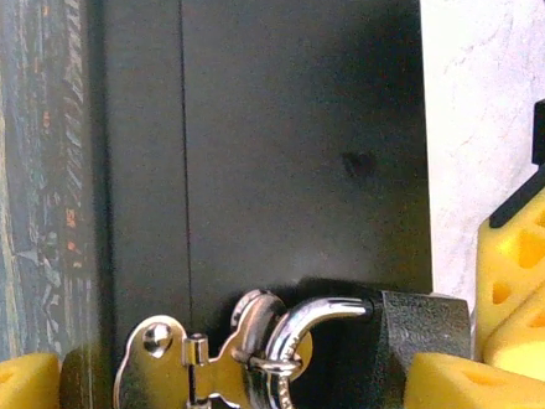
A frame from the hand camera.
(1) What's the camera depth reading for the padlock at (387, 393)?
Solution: About 96 mm
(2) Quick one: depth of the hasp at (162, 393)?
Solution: About 77 mm
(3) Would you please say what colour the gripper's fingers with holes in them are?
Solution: The gripper's fingers are yellow.
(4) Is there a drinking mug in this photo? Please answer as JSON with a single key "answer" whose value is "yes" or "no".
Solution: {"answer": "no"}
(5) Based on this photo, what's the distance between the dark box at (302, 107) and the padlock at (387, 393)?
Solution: About 58 mm
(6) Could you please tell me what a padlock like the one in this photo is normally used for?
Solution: It is normally used to keep something locked shut so that only someone able to unlock it can open it.
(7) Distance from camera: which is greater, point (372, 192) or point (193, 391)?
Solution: Point (372, 192)
